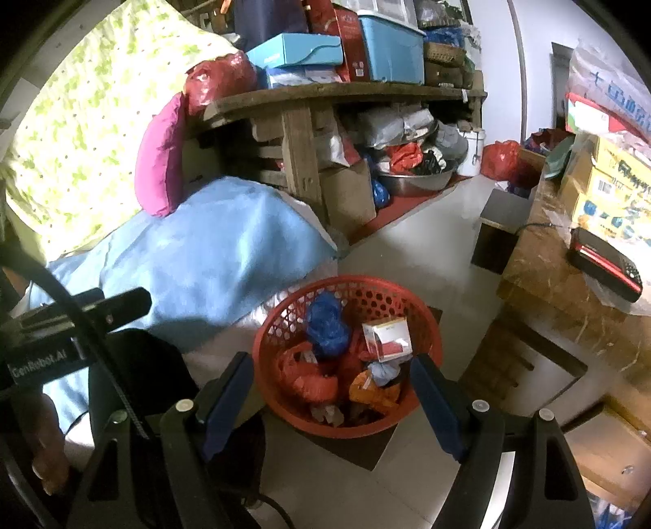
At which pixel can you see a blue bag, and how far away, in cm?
[327,322], 35.4 cm

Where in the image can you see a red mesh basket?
(350, 281)

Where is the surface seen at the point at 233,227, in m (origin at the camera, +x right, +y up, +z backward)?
(-0.181, 0.112, -0.437)

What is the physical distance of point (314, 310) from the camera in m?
0.360

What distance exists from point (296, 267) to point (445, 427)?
1.152 ft

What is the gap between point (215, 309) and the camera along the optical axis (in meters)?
0.338

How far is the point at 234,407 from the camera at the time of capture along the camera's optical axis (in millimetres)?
84

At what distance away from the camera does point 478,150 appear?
1.359 meters

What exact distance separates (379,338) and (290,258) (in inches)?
7.57

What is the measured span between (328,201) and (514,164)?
4.758 feet

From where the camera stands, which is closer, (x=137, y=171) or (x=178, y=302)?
(x=178, y=302)

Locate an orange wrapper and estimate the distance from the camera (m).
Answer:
[372,391], 0.308 m

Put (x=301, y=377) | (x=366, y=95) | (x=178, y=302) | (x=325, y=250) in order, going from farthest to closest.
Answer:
(x=366, y=95), (x=325, y=250), (x=178, y=302), (x=301, y=377)

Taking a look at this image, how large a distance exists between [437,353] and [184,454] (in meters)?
0.281

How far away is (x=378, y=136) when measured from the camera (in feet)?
3.323

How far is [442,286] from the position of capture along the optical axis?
0.820 m

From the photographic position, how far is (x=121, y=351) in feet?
0.614

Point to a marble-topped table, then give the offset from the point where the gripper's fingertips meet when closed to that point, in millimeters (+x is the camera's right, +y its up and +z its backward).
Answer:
[541, 261], offset (235, 65, -75)

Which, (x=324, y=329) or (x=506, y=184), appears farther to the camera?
(x=506, y=184)

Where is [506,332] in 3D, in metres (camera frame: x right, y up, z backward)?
(0.238, -0.062, -0.273)

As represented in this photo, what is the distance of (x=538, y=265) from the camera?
20.2 cm
